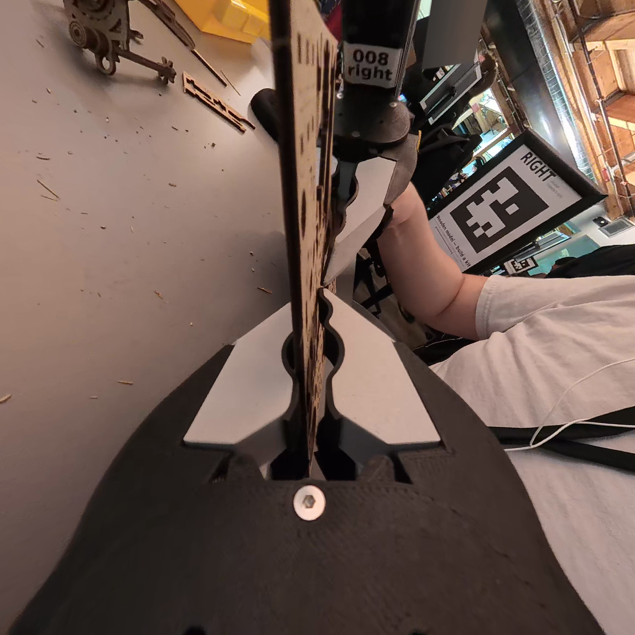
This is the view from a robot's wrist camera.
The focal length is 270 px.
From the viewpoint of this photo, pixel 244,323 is 17.5 cm away.
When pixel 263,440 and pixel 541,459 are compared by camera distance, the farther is pixel 541,459.
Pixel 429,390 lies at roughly 7.7 cm from the camera.
